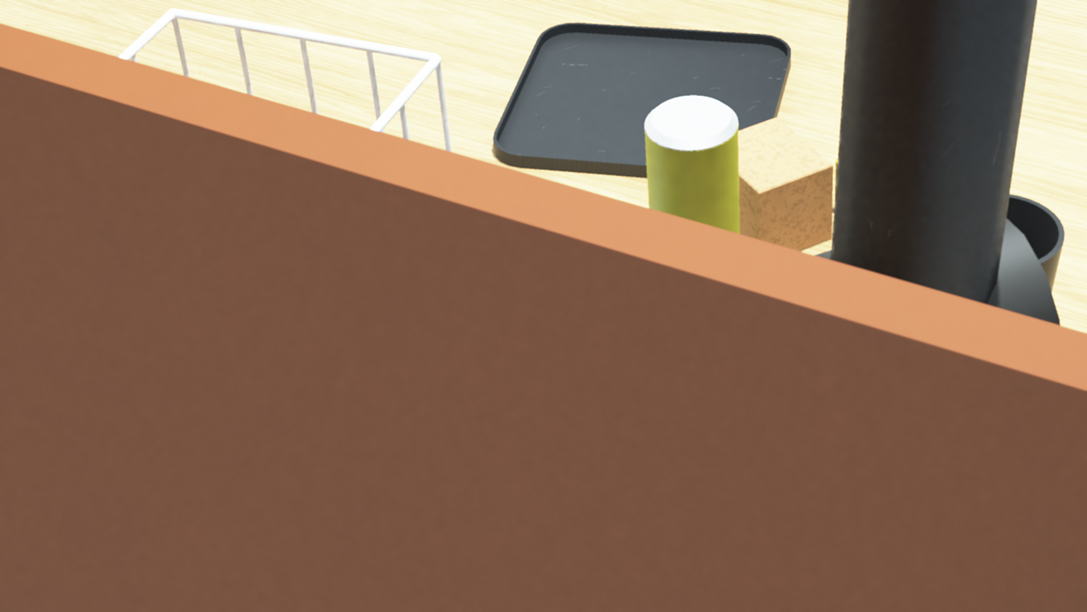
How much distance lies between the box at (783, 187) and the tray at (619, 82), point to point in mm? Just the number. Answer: 236
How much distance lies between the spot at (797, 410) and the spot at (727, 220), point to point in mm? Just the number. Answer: 635
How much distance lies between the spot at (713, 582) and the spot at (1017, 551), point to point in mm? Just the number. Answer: 102
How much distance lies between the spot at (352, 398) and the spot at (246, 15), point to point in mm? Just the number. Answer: 952
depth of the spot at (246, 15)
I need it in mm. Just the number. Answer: 1516
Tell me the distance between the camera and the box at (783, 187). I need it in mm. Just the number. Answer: 1197
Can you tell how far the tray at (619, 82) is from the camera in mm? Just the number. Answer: 1397
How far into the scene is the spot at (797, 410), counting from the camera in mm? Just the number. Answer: 512
